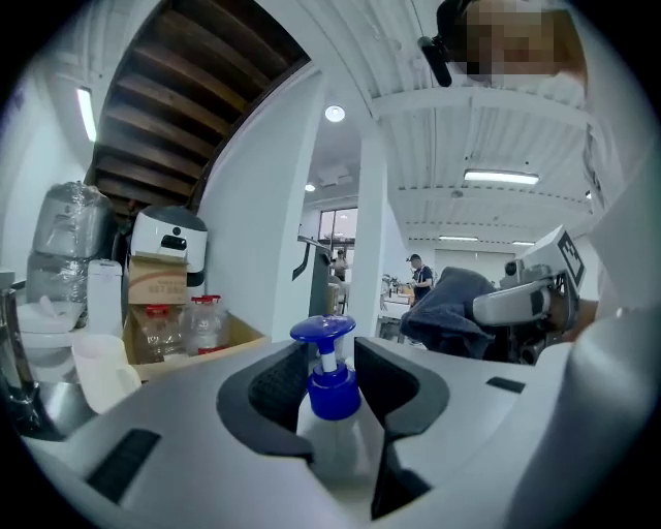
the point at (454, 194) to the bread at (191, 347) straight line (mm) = not in view
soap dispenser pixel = (328, 385)
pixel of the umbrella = not visible
